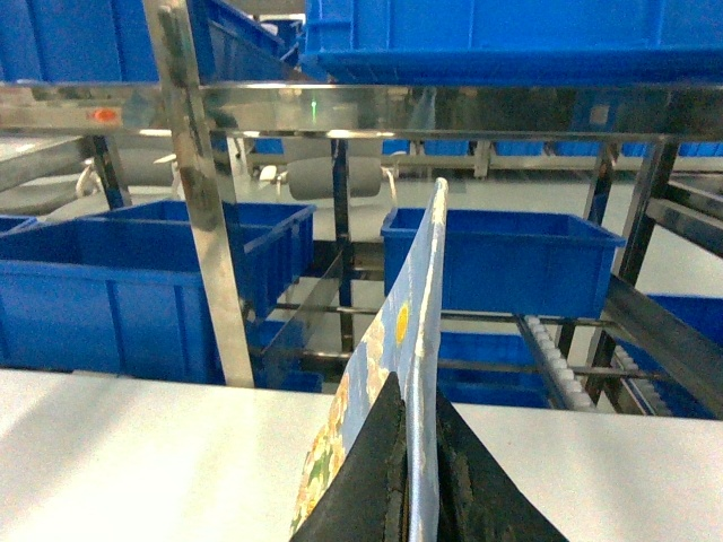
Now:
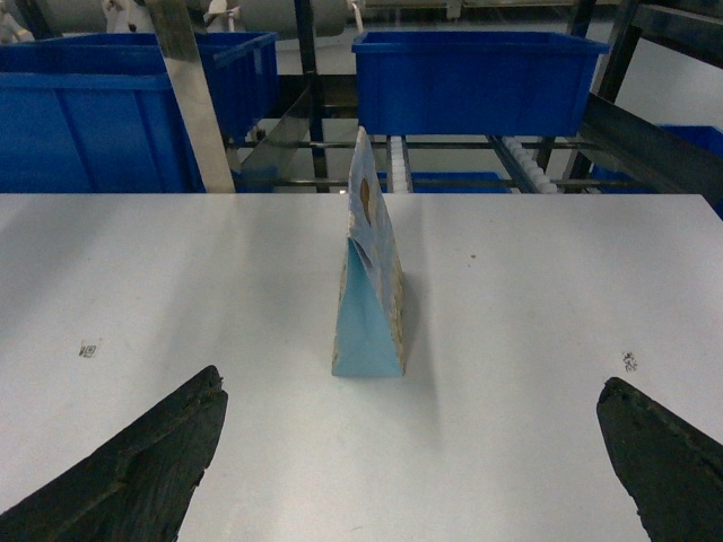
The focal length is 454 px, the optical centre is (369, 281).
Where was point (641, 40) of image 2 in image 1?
[656, 226]
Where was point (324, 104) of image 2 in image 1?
[354, 267]
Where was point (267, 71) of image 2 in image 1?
[303, 242]
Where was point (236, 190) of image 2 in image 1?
[255, 384]
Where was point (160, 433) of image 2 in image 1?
on the gripper
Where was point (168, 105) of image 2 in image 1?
[203, 298]
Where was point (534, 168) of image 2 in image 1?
[557, 359]
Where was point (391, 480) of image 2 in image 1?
out of view
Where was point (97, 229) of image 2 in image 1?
[114, 420]
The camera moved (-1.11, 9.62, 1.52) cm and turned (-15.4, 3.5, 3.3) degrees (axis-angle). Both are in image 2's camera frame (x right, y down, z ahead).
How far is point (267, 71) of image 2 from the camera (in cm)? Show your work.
In image 1: (303, 242)
Lens distortion: small
Without the rotation = (303, 242) rotated by (15.4, -3.5, -3.3) degrees = (263, 117)
Parallax in y = 117 - 71 = 46 px
Pixels from centre = 117 - 281 = -164 px
Depth = (focal length · move down - pixels from centre · move ahead) / parallax = (454 · 9.62 - (-164) · 1.52) / 46 = (4367.48 - (-249.28)) / 46 = 4616.76 / 46 = 100.4 cm
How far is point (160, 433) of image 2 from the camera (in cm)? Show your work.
In image 1: it moves with the camera, so can't triangulate
Depth by eye ≈ 7.6 cm
